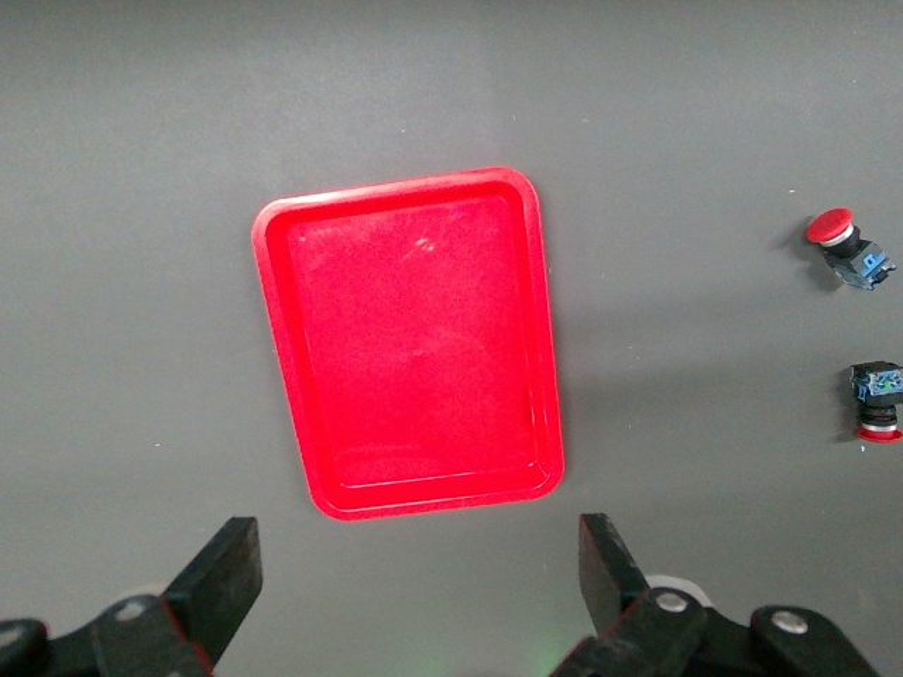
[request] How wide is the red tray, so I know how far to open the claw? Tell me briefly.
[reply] Approximately 27cm.
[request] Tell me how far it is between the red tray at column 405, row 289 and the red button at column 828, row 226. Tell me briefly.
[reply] Looks like 40cm.
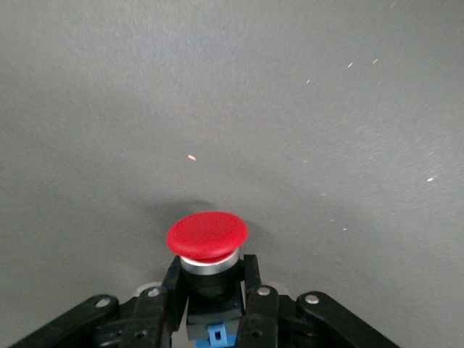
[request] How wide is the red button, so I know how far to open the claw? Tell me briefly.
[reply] Approximately 4cm.
